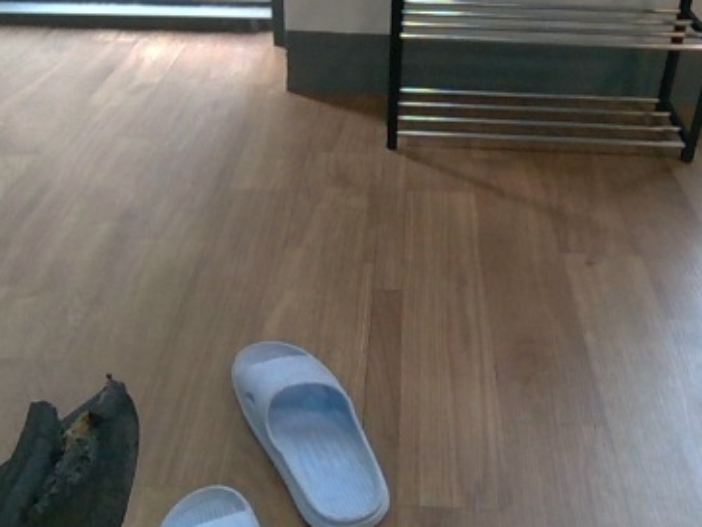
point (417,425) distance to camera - 76.0 cm.
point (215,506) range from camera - 63.7 cm.
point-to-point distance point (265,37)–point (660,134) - 92.5 cm.
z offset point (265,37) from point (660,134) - 50.0 cm.
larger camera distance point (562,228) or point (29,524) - Point (562,228).
